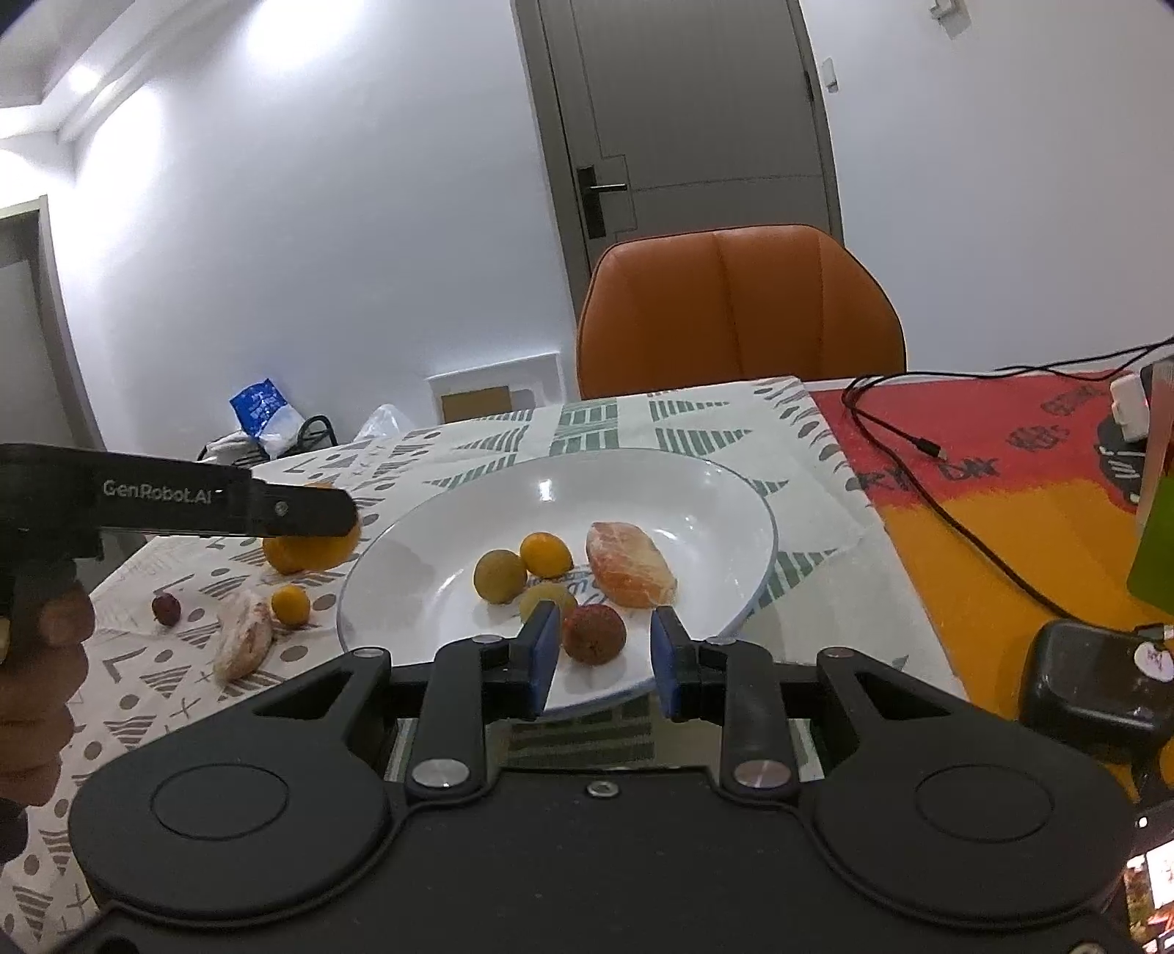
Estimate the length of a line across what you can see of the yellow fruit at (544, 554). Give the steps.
Real span ≈ 2.3 cm
Endpoints: (526, 564), (566, 544)
Span in the image = √((566 − 526)² + (564 − 544)²) = 45 px
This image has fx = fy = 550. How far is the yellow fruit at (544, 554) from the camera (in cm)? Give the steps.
Distance from the camera = focal length × real span ÷ span in the image = 550 × 2.3 ÷ 45 = 28.1 cm
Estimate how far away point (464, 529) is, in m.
0.314
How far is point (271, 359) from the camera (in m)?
1.807
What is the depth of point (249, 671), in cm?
24.8
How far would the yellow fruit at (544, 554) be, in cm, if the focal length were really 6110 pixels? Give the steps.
Distance from the camera = focal length × real span ÷ span in the image = 6110 × 2.3 ÷ 45 = 312.3 cm
